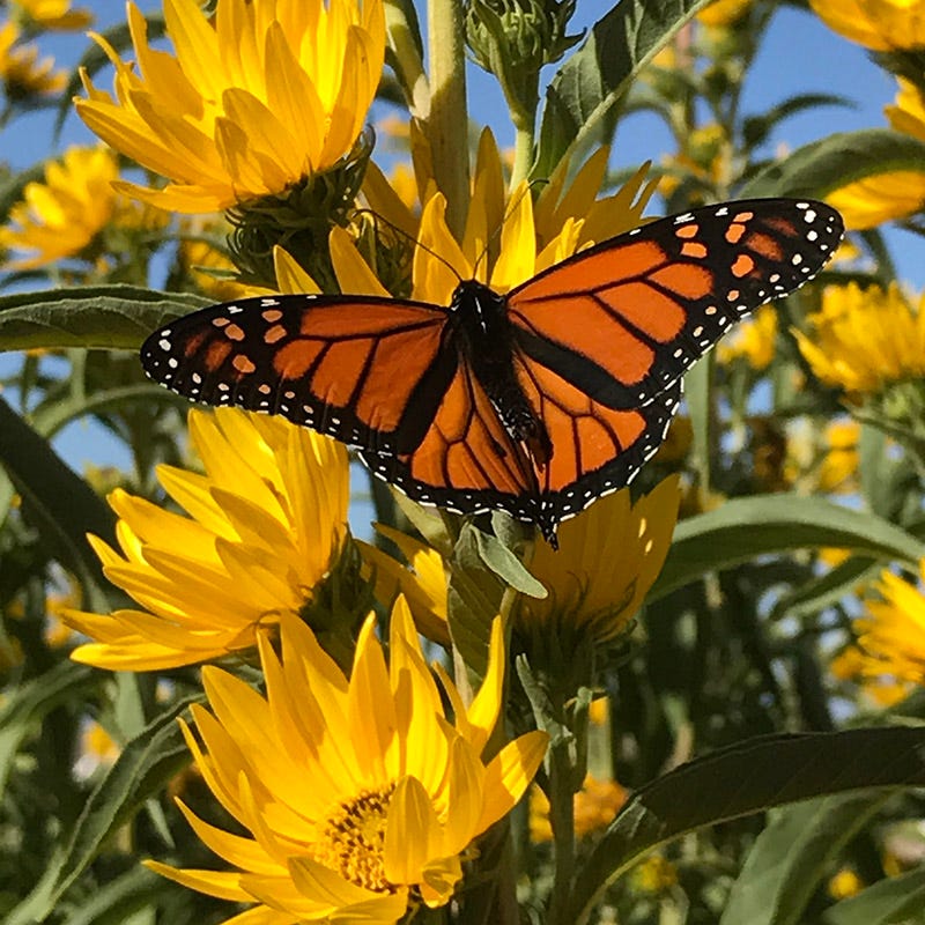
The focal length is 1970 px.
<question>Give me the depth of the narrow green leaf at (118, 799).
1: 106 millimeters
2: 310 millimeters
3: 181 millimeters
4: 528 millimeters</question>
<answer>2</answer>
